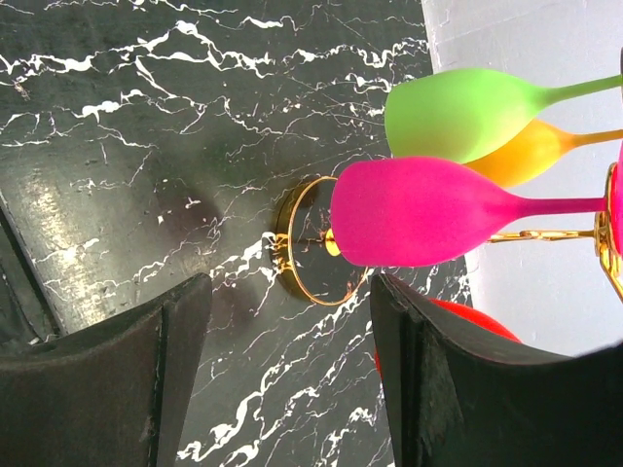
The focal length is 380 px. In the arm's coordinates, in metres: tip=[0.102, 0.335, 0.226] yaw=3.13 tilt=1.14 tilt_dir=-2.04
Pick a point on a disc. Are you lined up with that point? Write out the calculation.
Disc: pixel (316, 272)
Where the gripper would land, going straight down: (109, 271)
Error right in the picture ≈ 0.220 m
Error up in the picture ≈ -0.004 m
Picture right, in the arm's axes = (cos(yaw), sin(yaw)) = (cos(3.13), sin(3.13)) = (-1.000, 0.012)
Picture up, in the arm's axes = (-sin(yaw), cos(yaw)) = (-0.012, -1.000)
Move = error right * picture right + error up * picture up = 0.220 * (-1.000, 0.012) + (-0.004) * (-0.012, -1.000) = (-0.220, 0.007) m
Target = tip + move = (0.102, 0.335) + (-0.220, 0.007) = (-0.118, 0.342) m
Length of the move = sqrt((-0.220)^2 + 0.007^2) = 0.220 m
Lined up (within 0.02 m)? 0.220 >= 0.02, so no
